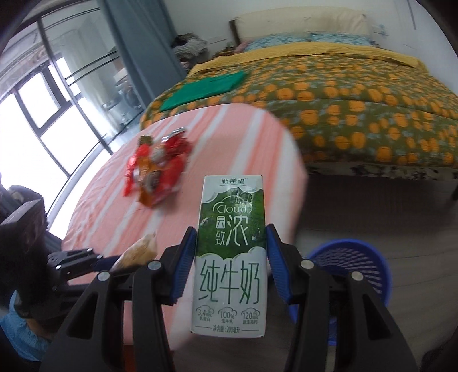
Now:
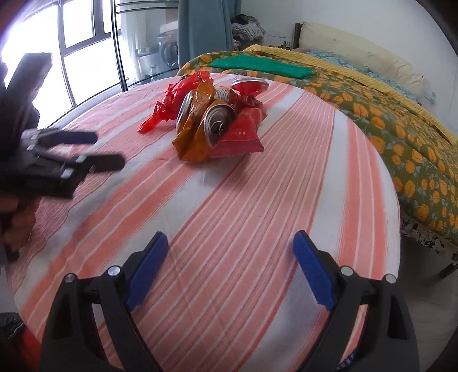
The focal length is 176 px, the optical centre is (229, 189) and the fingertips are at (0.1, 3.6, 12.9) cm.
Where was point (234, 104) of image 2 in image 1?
[165, 161]
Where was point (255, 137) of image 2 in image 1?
[176, 181]
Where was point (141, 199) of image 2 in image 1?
[133, 235]
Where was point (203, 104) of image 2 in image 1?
[145, 174]
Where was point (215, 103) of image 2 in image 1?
[150, 171]
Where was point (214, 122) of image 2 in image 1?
[154, 181]
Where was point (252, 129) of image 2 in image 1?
[174, 177]
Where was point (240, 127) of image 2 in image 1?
[164, 181]
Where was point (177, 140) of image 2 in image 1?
[139, 199]
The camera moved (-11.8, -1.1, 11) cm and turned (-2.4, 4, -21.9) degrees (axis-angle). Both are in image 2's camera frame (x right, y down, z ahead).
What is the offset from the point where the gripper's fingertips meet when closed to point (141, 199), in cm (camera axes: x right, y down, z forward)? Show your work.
In image 1: (133, 235)
Lens distortion: too large to triangulate
Depth ≈ 14.0 cm
Right of the camera ≈ -7.7 cm
Down from the camera ≈ 0.9 cm
From the fingertips = (right, down, depth) - fingertips = (-7.7, 0.9, 14.0) - (0.1, 3.6, 12.9) = (-7.8, -2.7, 1.1) cm
Would the fingertips close on that exact spot? no
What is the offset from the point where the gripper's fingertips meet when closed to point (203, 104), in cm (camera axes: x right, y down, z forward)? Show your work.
In image 1: (145, 174)
Lens distortion: too large to triangulate
Depth ≈ 15.9 cm
Right of the camera ≈ -2.6 cm
Down from the camera ≈ -8.4 cm
From the fingertips = (right, down, depth) - fingertips = (-2.6, -8.4, 15.9) - (0.1, 3.6, 12.9) = (-2.7, -12.0, 3.0) cm
Would the fingertips close on that exact spot? no
